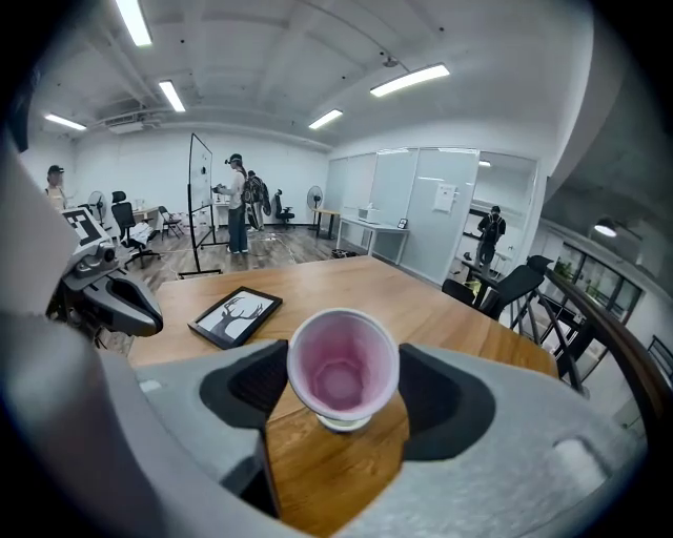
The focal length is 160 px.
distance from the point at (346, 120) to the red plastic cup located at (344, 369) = 5.20 meters
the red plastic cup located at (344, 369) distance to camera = 0.11 meters
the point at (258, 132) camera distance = 3.40 meters
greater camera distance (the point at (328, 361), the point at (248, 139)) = The point at (248, 139)
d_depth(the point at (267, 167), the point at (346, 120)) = 0.64 meters
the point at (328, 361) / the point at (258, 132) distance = 5.54 meters
